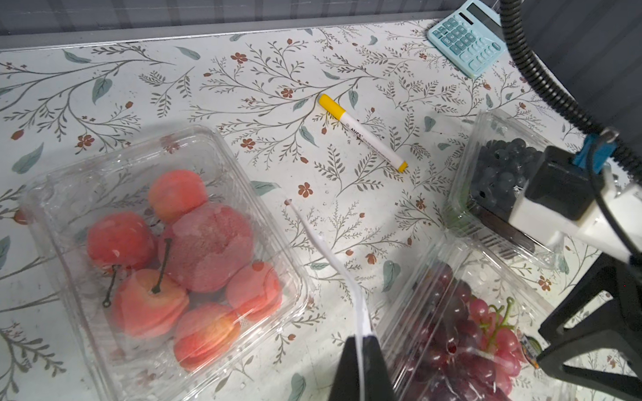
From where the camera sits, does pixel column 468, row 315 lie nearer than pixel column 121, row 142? Yes
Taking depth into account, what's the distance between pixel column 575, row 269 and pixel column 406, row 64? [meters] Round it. Approx. 0.37 m
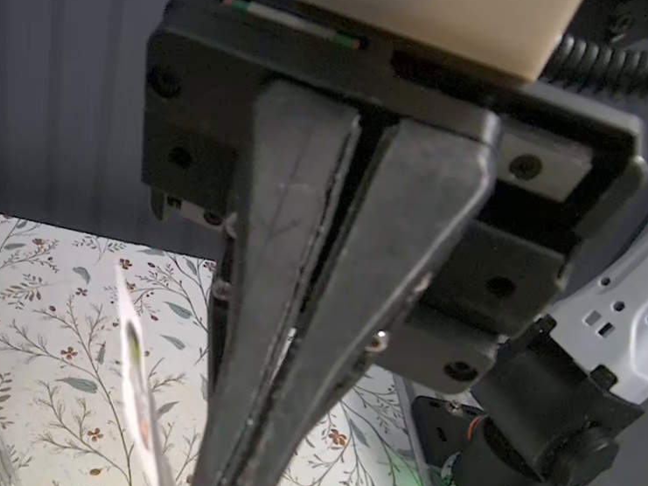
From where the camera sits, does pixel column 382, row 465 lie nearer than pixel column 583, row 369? No
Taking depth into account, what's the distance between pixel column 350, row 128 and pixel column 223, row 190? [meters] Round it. Approx. 0.04 m
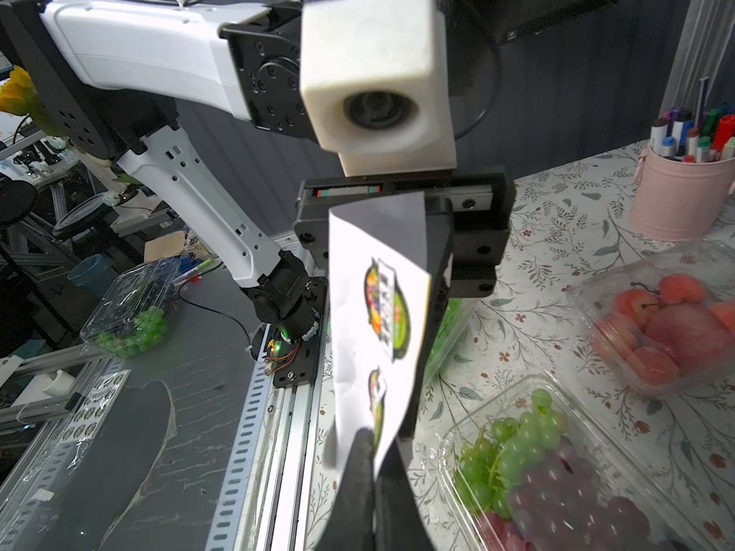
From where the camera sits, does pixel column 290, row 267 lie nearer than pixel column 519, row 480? No
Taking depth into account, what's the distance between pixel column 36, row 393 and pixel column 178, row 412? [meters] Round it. Approx. 0.39 m
